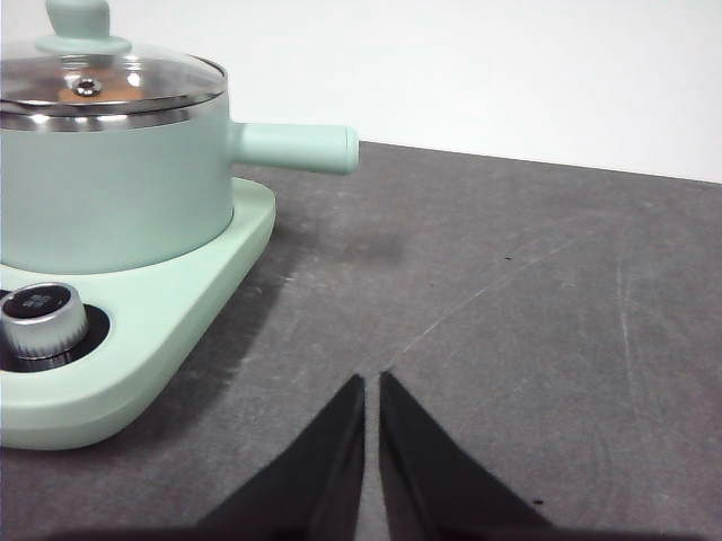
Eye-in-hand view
Operator: Say which is nearer to the lens: the spot at pixel (x=612, y=383) or the spot at pixel (x=549, y=216).
Robot: the spot at pixel (x=612, y=383)
Operator: distance the spot at pixel (x=458, y=211) and the spot at pixel (x=612, y=383)
Robot: 25.6 centimeters
Operator: Is it the case that the spot at pixel (x=636, y=424) is closer to the camera than the spot at pixel (x=458, y=211)? Reply YES or NO.
Robot: YES
Operator: From where this photo was taken, how far away is the spot at pixel (x=148, y=389)?
Robot: 23.6 centimeters
Operator: What depth does the camera see the spot at pixel (x=139, y=379) at?
Robot: 22.8 centimeters
Operator: distance from camera to the spot at pixel (x=195, y=216)?
Robot: 30.4 centimeters
